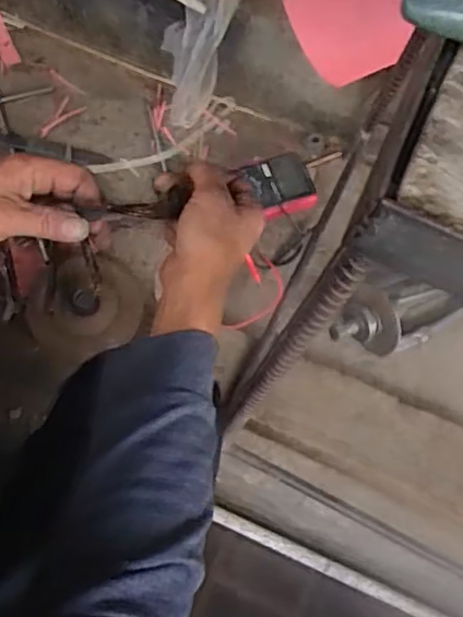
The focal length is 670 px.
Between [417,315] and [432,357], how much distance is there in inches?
2.36

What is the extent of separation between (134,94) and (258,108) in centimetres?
20.5

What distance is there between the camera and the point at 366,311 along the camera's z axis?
86.4 cm

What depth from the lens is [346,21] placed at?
34.25 inches

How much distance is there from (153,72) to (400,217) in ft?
2.99

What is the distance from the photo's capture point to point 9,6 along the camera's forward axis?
110.3cm

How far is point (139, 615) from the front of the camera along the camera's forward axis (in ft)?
1.19

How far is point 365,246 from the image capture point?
11.25 inches

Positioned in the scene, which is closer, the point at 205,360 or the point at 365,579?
the point at 205,360

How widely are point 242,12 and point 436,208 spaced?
78.8 centimetres

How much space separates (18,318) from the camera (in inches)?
34.10

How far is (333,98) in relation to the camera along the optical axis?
99.1cm

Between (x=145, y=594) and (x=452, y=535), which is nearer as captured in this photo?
(x=145, y=594)

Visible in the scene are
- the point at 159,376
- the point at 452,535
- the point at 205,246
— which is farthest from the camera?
the point at 452,535

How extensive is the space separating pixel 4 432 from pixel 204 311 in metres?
0.61

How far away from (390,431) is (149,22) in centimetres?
68.6

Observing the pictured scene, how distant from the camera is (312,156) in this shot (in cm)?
105.9

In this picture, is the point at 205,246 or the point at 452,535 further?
the point at 452,535

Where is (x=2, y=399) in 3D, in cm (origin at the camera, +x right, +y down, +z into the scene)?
(-34.7, 13.6, 100.6)

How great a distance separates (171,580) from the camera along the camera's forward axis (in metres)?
0.38

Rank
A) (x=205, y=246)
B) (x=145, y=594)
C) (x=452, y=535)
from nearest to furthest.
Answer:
1. (x=145, y=594)
2. (x=205, y=246)
3. (x=452, y=535)

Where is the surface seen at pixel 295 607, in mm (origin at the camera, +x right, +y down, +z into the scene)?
(84, 401, 958)

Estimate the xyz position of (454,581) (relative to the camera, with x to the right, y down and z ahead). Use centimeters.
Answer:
(25.9, 31.6, 84.2)
